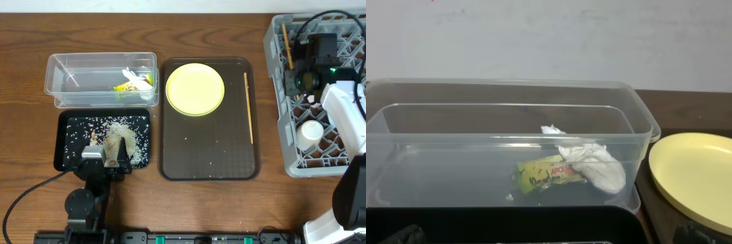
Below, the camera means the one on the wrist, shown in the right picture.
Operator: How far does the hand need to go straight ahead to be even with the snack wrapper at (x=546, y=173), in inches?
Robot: 6.7
